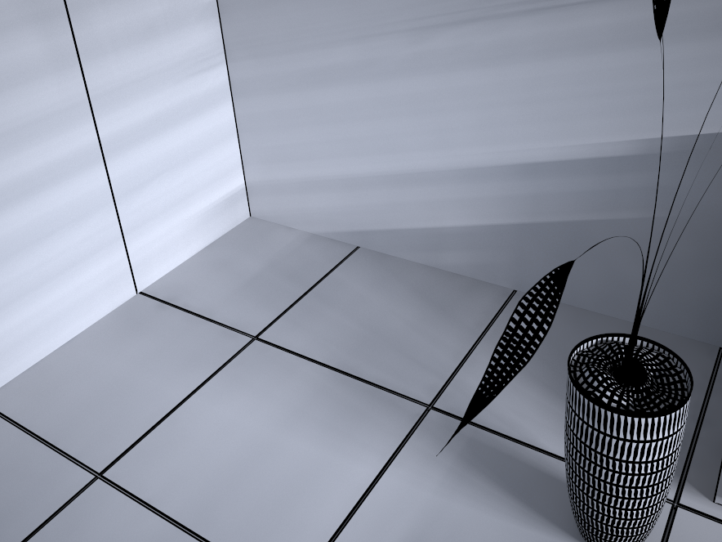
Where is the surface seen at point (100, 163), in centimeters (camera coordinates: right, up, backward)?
(-82, 34, -221)

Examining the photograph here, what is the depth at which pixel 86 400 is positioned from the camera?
6.79 ft

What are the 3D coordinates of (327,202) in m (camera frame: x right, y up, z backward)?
(-0.12, 0.25, -2.63)

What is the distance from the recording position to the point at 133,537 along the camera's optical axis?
1.69 m

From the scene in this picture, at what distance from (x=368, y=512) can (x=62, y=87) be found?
55.9 inches

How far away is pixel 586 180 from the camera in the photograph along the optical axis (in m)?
2.04

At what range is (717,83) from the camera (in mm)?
1721

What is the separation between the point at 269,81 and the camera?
2.49 meters

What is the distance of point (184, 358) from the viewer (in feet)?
7.20

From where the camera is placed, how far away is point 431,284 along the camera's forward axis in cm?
243

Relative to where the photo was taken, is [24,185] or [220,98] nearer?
[24,185]

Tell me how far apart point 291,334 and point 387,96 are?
2.65 ft

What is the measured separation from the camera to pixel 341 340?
7.27 feet

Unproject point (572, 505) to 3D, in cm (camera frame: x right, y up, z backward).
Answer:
(43, -47, -156)

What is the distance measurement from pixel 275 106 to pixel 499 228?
907mm

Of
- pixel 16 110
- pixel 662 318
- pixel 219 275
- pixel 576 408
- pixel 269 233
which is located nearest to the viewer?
pixel 576 408

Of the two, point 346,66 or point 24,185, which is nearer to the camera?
point 24,185

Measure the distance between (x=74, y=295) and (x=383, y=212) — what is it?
105cm

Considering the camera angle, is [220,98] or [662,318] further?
[220,98]

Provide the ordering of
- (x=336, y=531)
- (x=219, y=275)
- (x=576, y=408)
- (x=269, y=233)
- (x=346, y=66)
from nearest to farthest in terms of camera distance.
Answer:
(x=576, y=408), (x=336, y=531), (x=346, y=66), (x=219, y=275), (x=269, y=233)

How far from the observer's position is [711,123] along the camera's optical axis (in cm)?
178

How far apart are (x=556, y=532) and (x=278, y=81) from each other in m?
1.64

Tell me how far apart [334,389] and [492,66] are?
1.01 meters
